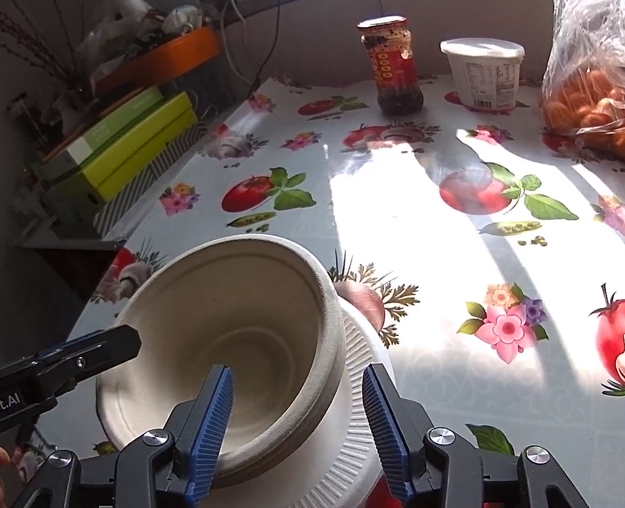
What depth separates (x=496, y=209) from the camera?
0.250m

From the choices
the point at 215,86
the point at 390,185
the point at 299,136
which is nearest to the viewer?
the point at 390,185

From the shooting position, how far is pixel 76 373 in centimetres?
11.6

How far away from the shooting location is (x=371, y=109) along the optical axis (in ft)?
1.534

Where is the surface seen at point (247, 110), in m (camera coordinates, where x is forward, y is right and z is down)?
(0.532, -0.108, -0.249)

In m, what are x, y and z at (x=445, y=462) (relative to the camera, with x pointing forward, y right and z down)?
(0.066, 0.034, 0.050)

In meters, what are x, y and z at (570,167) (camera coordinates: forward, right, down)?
(0.260, 0.265, -0.095)

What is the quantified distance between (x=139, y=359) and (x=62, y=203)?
1.780 feet

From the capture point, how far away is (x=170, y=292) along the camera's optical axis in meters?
0.185

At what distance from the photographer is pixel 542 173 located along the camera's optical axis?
0.265 metres

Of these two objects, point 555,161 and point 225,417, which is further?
point 555,161

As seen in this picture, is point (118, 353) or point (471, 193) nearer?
point (118, 353)

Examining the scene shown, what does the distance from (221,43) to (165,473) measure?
798 mm

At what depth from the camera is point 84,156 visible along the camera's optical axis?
44.3 centimetres

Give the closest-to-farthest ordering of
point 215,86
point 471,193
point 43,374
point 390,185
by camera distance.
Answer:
point 43,374
point 471,193
point 390,185
point 215,86

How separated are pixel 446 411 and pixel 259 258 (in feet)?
0.437

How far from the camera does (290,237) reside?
0.299 meters

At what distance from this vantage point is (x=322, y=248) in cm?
27.7

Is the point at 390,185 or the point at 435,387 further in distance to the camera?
the point at 390,185

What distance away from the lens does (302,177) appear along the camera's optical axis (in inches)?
14.56

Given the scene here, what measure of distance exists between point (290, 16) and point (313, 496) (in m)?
0.744

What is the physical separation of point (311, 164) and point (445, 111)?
205 millimetres

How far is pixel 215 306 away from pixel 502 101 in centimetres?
42.8
